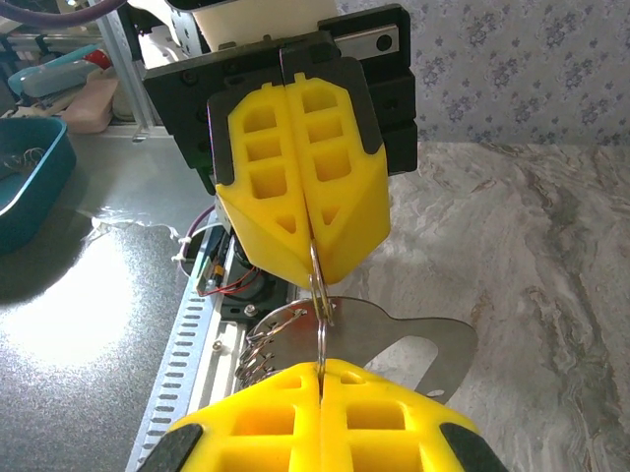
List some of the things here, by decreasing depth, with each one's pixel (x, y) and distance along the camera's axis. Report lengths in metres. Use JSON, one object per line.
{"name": "pink plastic container", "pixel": [91, 111], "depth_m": 0.675}
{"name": "teal plastic basin", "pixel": [27, 199], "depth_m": 0.473}

